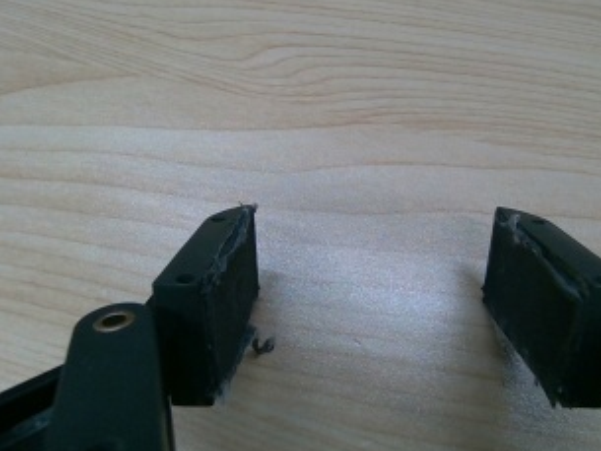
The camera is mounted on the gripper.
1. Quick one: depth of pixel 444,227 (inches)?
4.6
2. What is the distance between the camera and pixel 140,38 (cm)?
16.0
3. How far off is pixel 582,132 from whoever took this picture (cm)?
13.0
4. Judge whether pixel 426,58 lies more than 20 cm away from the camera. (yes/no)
No.
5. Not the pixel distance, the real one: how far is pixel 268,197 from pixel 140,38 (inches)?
3.4
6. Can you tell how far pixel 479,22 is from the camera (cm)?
15.6
